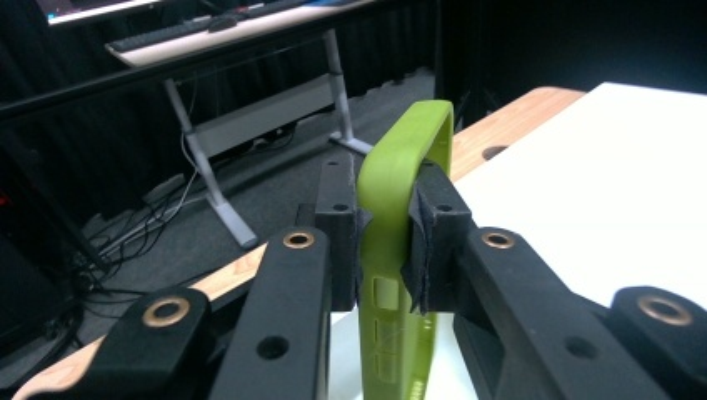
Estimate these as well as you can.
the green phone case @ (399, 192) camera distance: 0.10 m
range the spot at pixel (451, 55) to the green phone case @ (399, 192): 1.49 m
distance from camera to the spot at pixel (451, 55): 1.43 m
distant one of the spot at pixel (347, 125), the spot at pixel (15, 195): the spot at pixel (347, 125)
